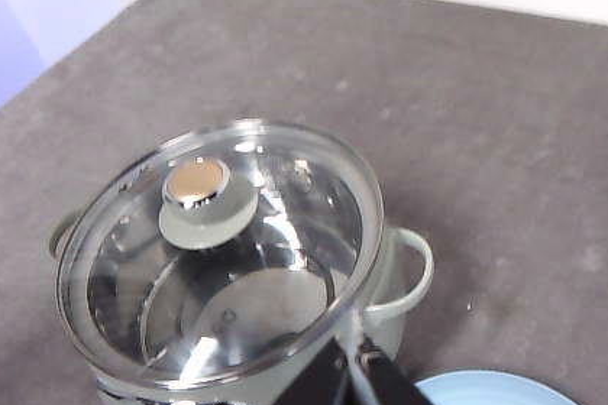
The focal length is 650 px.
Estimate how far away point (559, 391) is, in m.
0.49
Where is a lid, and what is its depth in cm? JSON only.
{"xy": [197, 266], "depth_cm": 57.5}
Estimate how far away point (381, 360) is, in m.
0.12
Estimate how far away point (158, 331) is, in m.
0.54
